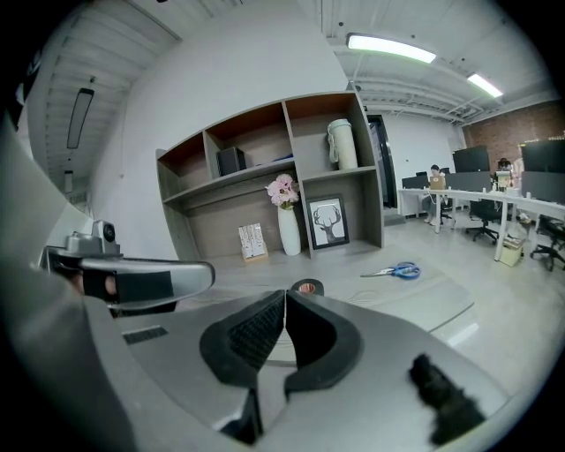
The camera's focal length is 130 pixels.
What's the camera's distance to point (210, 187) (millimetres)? 491 mm
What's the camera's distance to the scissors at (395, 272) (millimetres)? 260 mm
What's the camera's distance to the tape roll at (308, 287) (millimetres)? 290 mm
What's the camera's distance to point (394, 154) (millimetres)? 2434 mm
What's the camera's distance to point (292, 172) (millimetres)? 493 mm
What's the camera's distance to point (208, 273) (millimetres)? 101 mm
